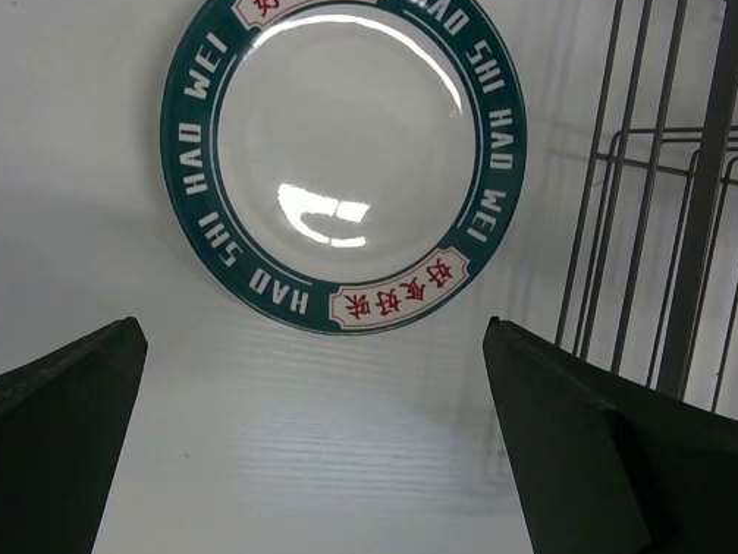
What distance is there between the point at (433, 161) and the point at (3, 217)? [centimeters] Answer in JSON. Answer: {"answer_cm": 19.8}
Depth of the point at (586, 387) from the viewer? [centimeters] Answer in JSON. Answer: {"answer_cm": 9.6}
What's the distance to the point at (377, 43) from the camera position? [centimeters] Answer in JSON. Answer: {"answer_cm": 27.2}
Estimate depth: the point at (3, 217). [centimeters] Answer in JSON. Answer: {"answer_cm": 22.7}
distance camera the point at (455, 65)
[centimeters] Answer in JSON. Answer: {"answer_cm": 28.7}
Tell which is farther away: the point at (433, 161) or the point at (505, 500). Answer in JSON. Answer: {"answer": "point at (505, 500)"}
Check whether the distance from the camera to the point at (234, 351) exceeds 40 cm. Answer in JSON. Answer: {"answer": false}
